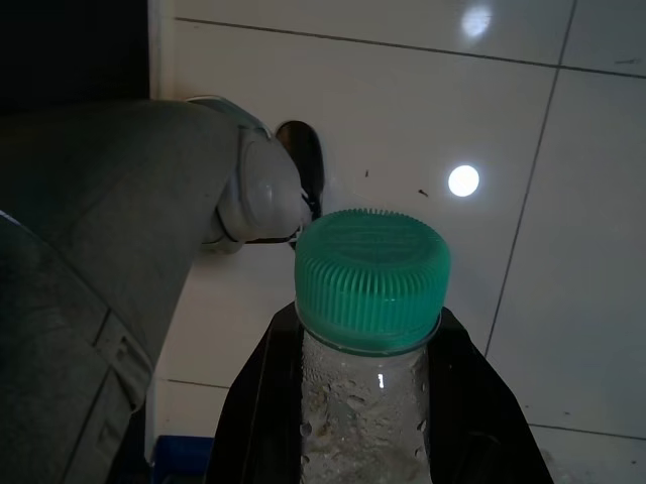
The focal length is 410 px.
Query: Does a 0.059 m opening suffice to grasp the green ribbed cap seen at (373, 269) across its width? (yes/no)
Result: Yes
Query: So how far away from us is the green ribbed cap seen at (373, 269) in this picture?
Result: 0.067 m
